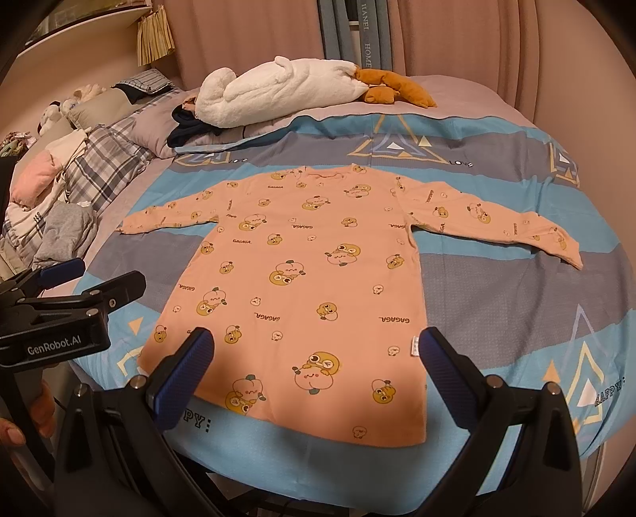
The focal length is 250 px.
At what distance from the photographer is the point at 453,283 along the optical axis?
10.75 inches

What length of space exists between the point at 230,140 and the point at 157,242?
1.500 feet

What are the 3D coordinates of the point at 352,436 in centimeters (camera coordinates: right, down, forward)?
(3.1, 16.2, 18.0)

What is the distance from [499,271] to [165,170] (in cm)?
87.1

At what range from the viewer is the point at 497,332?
8.41 inches

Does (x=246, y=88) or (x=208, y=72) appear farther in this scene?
(x=208, y=72)

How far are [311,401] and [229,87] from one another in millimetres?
787

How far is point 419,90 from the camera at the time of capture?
0.610 meters

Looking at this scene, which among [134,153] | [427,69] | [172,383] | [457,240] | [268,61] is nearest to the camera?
[172,383]

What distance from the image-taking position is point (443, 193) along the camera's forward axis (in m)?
0.387

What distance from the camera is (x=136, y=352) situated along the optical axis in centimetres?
25.6

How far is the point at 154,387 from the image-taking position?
0.204 feet

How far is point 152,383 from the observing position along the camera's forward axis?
0.209 ft

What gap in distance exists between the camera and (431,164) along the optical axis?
469 mm

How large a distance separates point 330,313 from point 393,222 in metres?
0.175

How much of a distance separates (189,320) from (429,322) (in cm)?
29.9

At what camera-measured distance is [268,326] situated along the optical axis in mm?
269

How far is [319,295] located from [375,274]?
74 millimetres

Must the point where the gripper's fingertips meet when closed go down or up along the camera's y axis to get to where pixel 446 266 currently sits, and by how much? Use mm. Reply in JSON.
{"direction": "up", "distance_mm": 28}

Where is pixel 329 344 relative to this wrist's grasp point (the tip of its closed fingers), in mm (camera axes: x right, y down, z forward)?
(10, 53, 118)

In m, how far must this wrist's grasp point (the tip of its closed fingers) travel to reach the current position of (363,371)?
0.127

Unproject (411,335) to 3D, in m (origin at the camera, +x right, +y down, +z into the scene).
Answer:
(0.099, 0.080, 0.240)

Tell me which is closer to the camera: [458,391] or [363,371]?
[458,391]

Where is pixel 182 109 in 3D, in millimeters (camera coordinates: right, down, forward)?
(-471, -516, 624)

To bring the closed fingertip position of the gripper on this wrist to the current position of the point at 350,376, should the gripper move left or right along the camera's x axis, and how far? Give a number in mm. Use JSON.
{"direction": "right", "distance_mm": 30}

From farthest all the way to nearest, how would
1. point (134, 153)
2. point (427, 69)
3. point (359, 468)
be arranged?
point (427, 69)
point (134, 153)
point (359, 468)

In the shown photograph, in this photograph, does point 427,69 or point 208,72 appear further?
point 208,72
